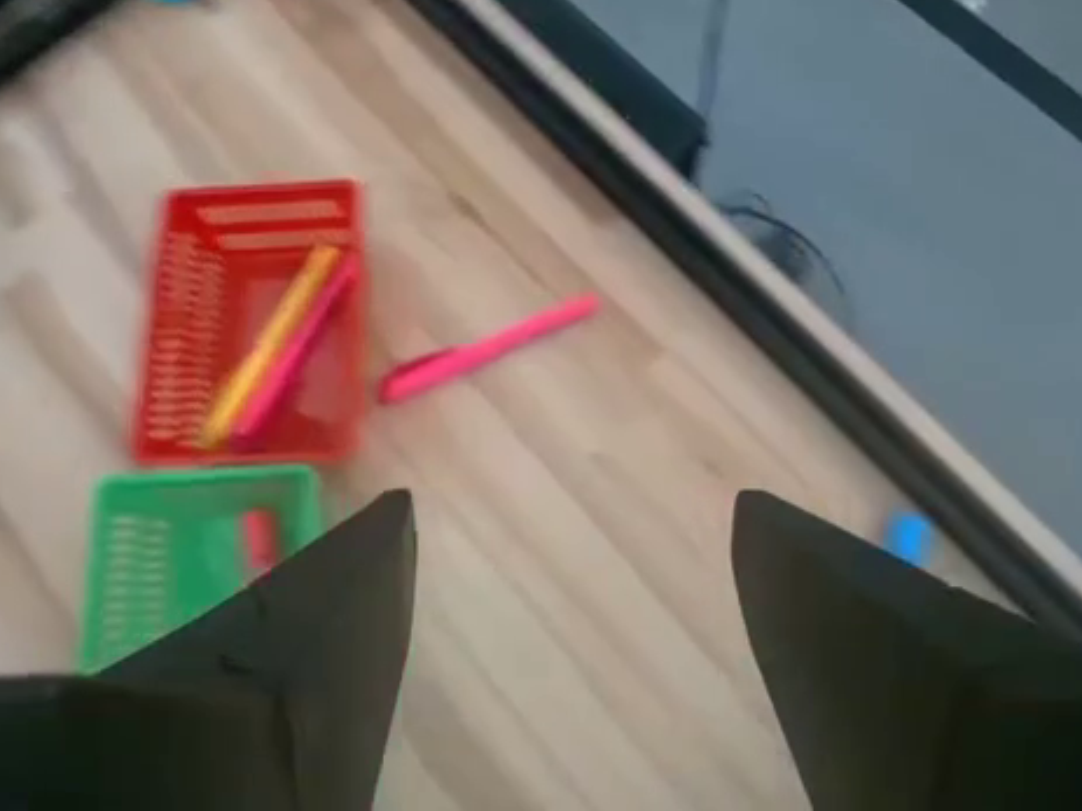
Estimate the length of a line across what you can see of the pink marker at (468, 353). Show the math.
True span ≈ 13.3 cm
Edge pixels: (378, 392), (596, 300)
Apparent span = √((596 - 378)² + (392 - 300)²) = 237 px
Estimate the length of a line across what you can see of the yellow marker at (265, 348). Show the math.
True span ≈ 13.3 cm
Edge pixels: (204, 444), (330, 248)
Apparent span = √((330 - 204)² + (444 - 248)²) = 233 px
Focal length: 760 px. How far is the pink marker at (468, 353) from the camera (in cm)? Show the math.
Distance from the camera = focal length · true span / apparent span = 760 · 13.3 / 237 = 42.6 cm
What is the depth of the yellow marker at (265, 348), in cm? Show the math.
Distance from the camera = focal length · true span / apparent span = 760 · 13.3 / 233 = 43.4 cm
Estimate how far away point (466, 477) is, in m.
0.416
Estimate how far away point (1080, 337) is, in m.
1.262
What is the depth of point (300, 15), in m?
0.508
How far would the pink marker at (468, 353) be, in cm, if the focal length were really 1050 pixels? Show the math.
Distance from the camera = focal length · true span / apparent span = 1050 · 13.3 / 237 = 58.9 cm
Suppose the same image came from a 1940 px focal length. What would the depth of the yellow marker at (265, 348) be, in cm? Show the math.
Distance from the camera = focal length · true span / apparent span = 1940 · 13.3 / 233 = 110.7 cm
